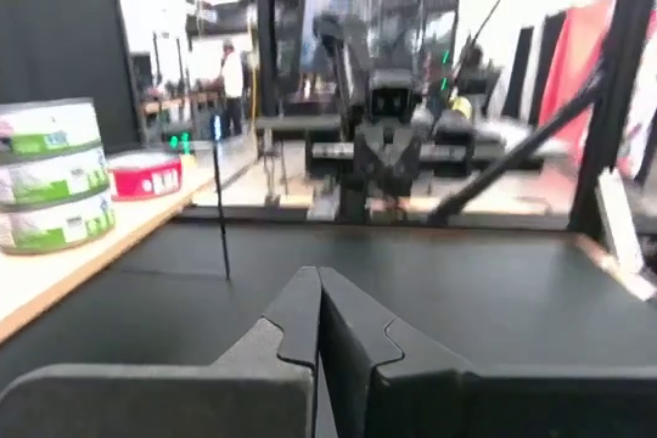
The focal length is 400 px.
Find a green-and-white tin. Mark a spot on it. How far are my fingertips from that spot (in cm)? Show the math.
Where the fingertips would meet: at (315, 292), depth ~ 11.0 cm
Green-and-white tin: at (26, 183), depth ~ 25.2 cm
Ahead = object depth - fingertip depth = 25.2 - 11.0 = 14.2 cm
Right of the fingertips ~ -17.3 cm
Down from the fingertips ~ -4.5 cm
Total distance = sqrt(ahead**2 + right**2 + down**2) = sqrt(14.2**2 + (-17.3)**2 + (-4.5)**2) = 22.8 cm
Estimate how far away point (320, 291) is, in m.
0.09
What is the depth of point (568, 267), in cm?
53.1
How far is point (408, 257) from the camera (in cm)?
58.6
